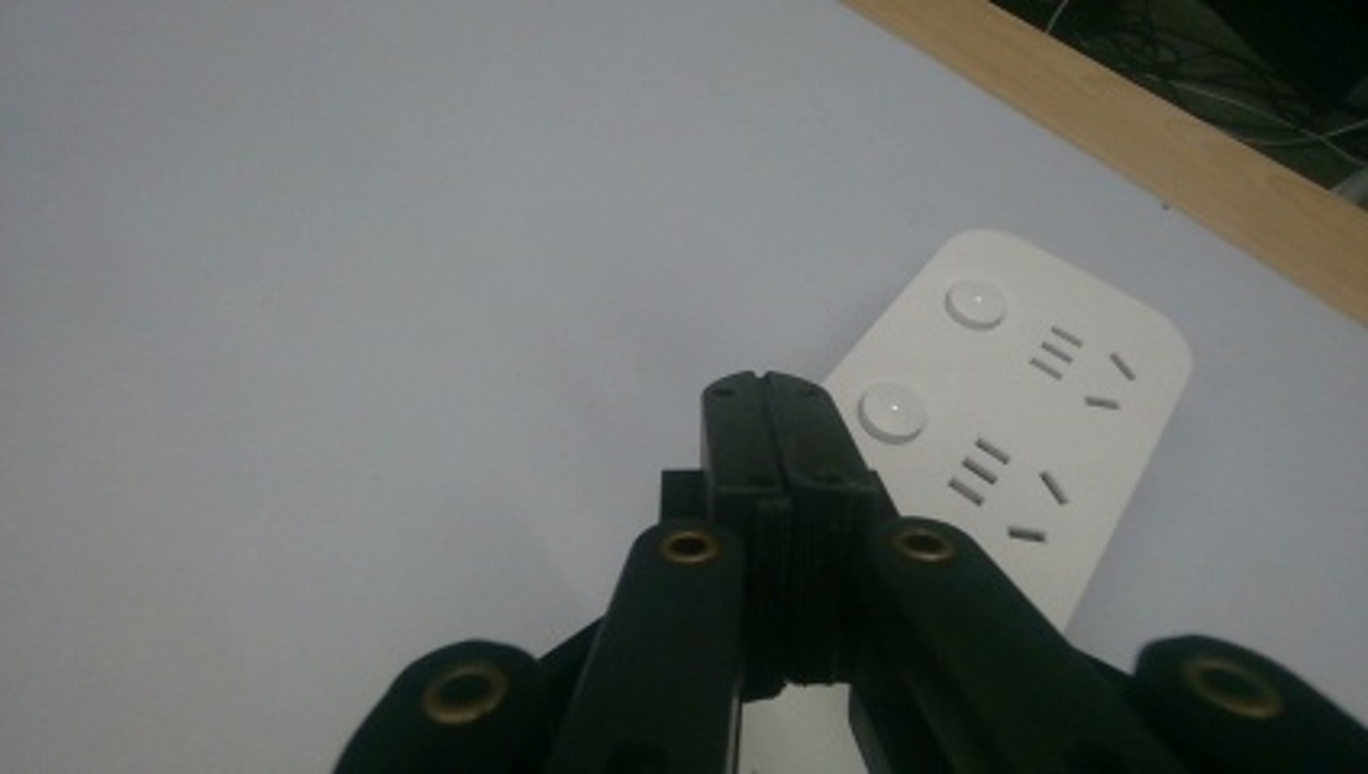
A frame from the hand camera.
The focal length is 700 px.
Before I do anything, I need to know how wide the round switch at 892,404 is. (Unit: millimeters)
15 mm

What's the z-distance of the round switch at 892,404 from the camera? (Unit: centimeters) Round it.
16 cm

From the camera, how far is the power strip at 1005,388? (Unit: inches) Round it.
7 in

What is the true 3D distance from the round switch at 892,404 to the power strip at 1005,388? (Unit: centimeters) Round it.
3 cm

